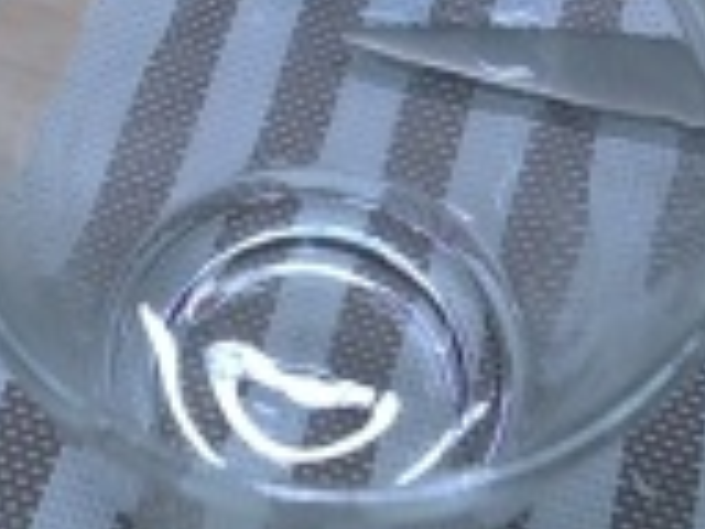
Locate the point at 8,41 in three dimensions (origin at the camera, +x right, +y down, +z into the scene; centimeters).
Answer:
(-3.5, -2.3, 12.0)

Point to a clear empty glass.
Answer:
(344, 223)

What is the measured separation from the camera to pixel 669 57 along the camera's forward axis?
12.7cm

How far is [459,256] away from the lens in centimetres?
18.3

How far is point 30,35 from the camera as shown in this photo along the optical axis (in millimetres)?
124

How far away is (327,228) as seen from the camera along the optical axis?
189 mm

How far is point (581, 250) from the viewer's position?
0.15 m

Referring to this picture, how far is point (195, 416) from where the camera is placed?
0.18 m

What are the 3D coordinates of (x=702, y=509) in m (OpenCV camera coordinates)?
(0.051, 0.035, 0.183)

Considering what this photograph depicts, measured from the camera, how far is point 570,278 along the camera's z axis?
160 mm

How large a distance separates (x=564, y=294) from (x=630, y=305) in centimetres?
2.3

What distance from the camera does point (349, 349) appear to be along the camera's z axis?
18.8 centimetres
